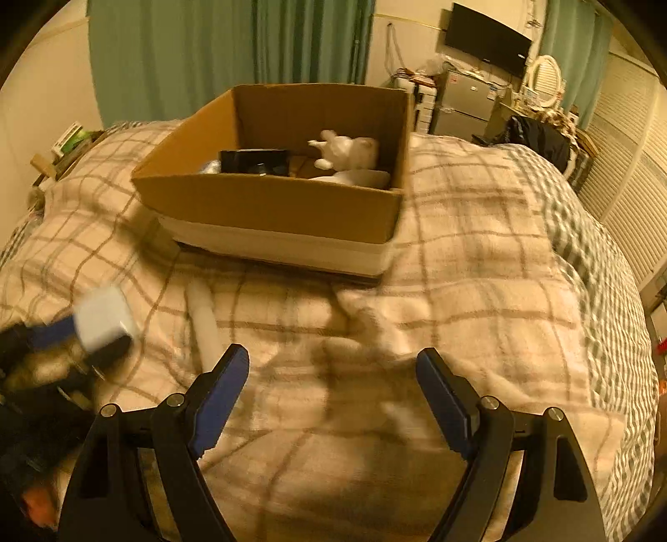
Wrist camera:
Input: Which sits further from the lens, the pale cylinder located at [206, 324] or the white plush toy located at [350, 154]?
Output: the white plush toy
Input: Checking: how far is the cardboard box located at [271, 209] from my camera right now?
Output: around 15.5 cm
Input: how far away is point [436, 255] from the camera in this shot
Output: around 21.3 cm
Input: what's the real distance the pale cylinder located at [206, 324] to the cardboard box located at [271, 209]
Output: around 10.7 cm
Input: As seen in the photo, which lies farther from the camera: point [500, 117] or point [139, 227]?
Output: point [500, 117]
